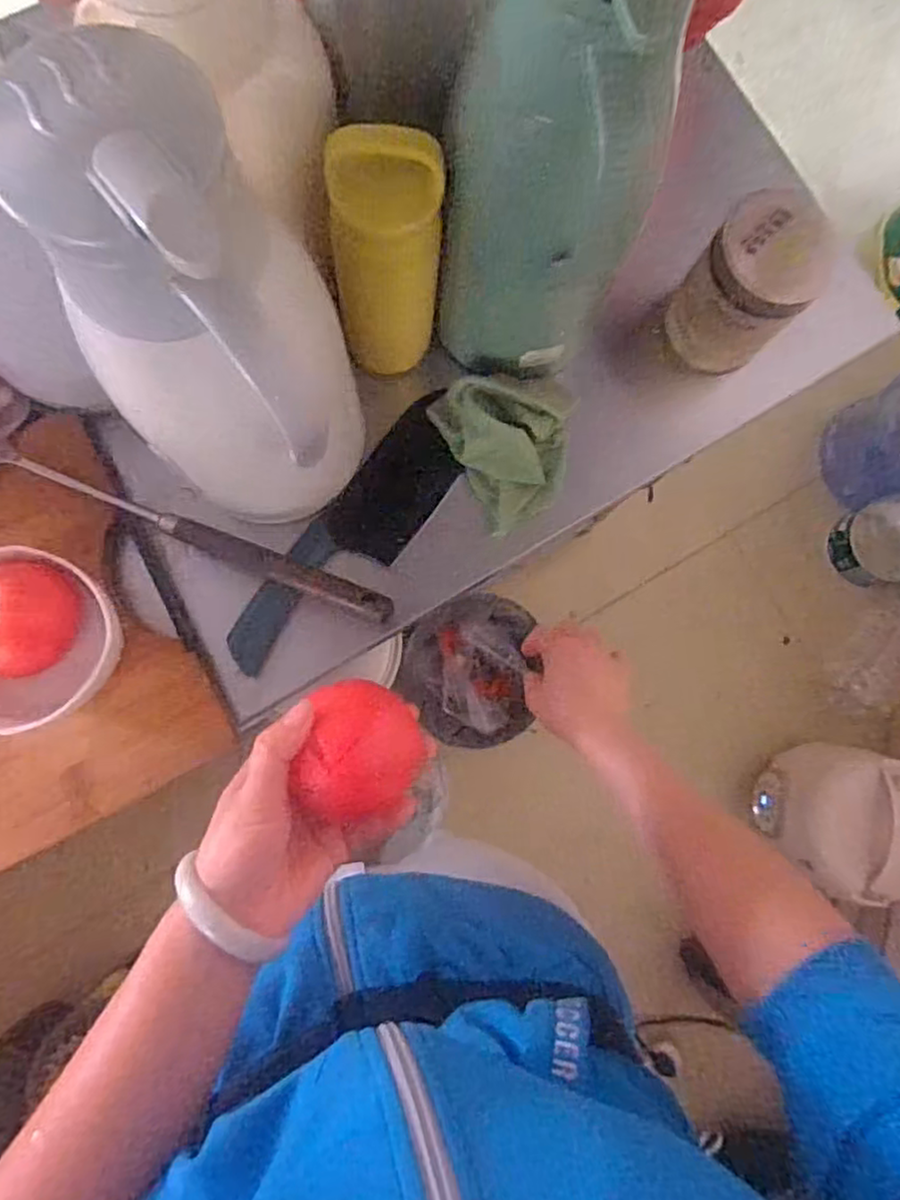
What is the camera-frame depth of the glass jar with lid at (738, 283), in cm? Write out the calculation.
Edges: (812, 200), (687, 370)
Physical span parallel to the image plane ~ 15.4 cm
Span in pixels = sqrt((812 - 687)**2 + (370 - 200)**2) = 211 px
Focal length ~ 670 px
Depth = focal length * physical span / span in pixels = 670 * 15.4 / 211 = 48.9 cm
